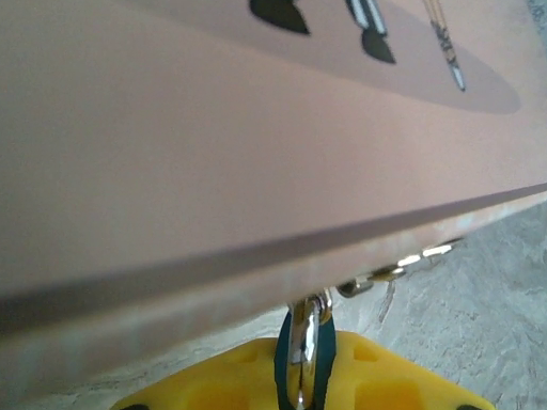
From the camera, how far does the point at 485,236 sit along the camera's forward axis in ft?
0.96

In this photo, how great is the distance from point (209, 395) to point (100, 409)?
0.04m

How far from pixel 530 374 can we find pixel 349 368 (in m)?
0.27

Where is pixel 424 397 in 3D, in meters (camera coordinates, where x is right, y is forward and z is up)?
(0.025, 0.067, -0.031)

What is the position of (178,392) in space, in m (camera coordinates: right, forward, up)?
(-0.016, 0.070, -0.031)

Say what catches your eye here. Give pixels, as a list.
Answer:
- pink tin (215, 140)

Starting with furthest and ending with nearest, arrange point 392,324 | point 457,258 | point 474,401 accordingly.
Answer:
point 457,258
point 392,324
point 474,401

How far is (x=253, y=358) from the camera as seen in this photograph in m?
0.08

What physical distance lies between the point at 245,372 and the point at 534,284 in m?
0.35

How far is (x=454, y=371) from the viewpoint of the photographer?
0.680ft

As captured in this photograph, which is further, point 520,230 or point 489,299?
point 520,230

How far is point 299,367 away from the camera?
2.83 inches

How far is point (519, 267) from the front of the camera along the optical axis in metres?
0.33

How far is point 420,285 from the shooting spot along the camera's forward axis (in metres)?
0.21

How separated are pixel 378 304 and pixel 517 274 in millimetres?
202

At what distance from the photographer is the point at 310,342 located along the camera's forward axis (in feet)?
0.24

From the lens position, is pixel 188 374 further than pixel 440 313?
No

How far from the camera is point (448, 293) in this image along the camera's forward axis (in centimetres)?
22.6
